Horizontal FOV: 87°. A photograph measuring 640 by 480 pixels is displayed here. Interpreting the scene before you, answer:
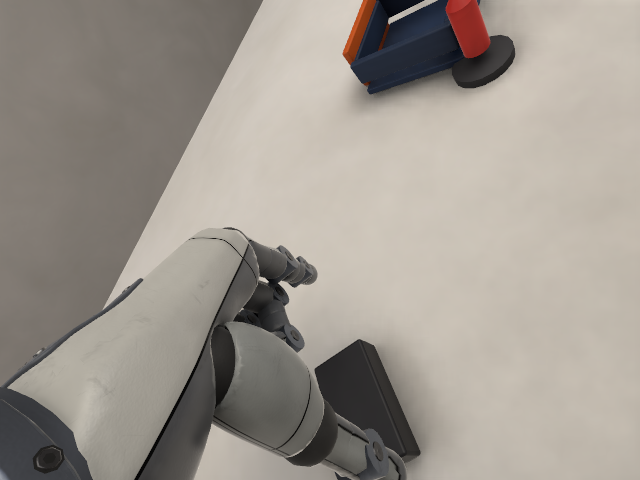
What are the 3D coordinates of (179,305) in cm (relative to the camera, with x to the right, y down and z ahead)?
(-3.7, 1.7, 9.0)

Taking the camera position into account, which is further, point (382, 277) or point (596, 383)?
point (382, 277)

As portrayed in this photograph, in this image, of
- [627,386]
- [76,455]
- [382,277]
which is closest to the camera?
[76,455]

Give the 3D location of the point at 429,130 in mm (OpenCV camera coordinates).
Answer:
(102, -102, 316)

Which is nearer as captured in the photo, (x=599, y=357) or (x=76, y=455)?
(x=76, y=455)

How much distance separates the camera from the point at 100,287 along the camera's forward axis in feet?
5.181

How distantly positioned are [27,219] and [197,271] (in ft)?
5.685

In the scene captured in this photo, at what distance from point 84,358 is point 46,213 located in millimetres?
1762

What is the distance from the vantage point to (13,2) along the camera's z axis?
134.4 centimetres

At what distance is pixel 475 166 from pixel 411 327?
5.37 inches

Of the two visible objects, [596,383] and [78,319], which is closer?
[596,383]

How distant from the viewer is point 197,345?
8.4 cm

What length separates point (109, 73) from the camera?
1.591 metres

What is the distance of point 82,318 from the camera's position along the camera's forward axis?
1530 mm

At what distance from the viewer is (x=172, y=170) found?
1813mm

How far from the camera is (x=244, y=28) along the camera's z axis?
83.70 inches

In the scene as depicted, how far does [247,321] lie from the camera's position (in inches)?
7.02

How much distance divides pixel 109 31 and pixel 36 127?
57.7cm

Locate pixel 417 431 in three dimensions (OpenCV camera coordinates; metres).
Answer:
(0.061, 0.119, 0.210)

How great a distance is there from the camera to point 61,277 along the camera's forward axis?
147.1 cm

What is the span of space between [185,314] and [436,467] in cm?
18.6

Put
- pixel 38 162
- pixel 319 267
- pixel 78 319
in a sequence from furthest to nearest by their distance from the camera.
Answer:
1. pixel 78 319
2. pixel 38 162
3. pixel 319 267

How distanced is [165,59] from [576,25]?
6.496ft
